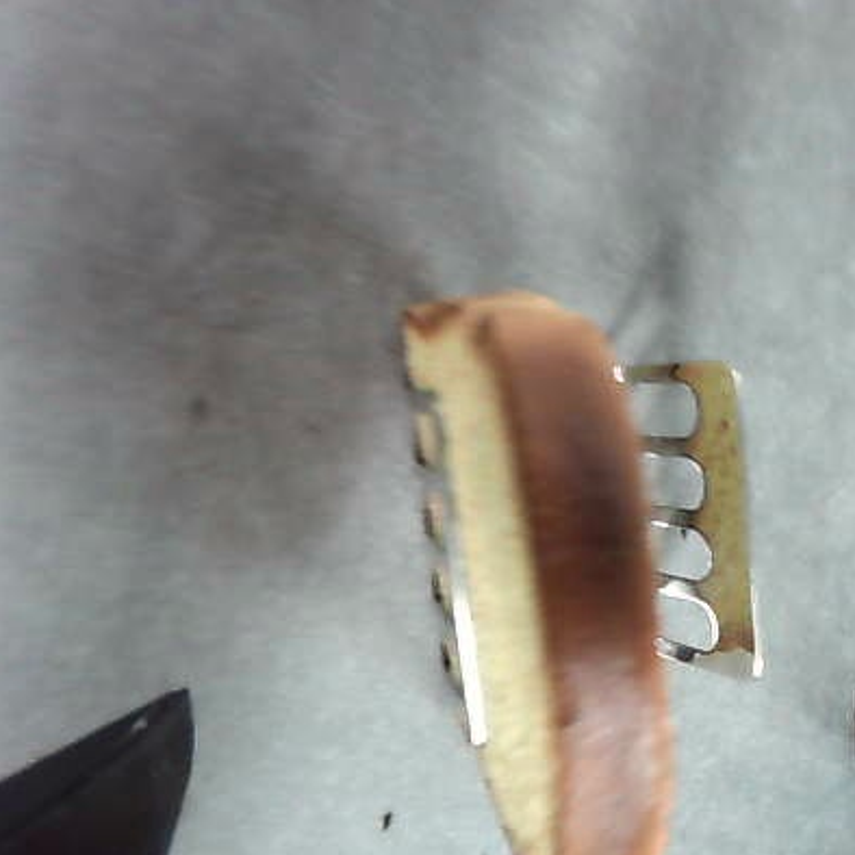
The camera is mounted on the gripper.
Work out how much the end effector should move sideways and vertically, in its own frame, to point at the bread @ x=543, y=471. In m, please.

right by 0.002 m, up by 0.030 m

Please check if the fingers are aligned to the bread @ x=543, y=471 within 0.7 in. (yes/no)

no

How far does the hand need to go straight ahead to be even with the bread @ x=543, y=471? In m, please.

about 0.016 m

